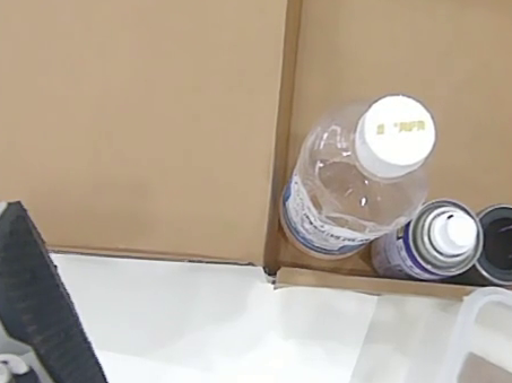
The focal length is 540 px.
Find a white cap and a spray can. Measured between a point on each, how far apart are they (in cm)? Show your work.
White cap: pixel (391, 140), depth ≈ 21.3 cm
Spray can: pixel (436, 244), depth ≈ 29.5 cm
Difference in the image plane ≈ 5.5 cm
Depth difference = 29.5 − 21.3 = 8.2 cm
Straight-line distance = √(difference in the image plane² + depth difference²) = √(5.5² + 8.2²) = 9.9 cm
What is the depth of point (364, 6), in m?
0.420
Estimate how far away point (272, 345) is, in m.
0.377
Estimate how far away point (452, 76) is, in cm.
42.3
